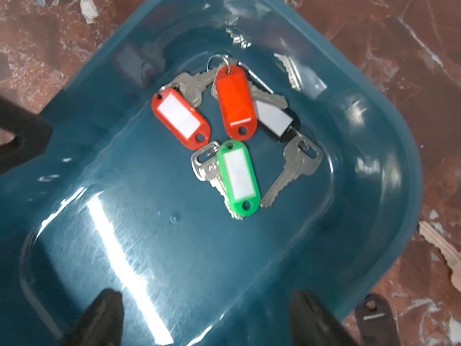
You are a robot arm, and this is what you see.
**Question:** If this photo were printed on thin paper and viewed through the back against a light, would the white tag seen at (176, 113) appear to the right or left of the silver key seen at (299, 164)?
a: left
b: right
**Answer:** b

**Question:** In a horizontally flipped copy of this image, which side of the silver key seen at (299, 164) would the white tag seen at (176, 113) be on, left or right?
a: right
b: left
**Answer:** a

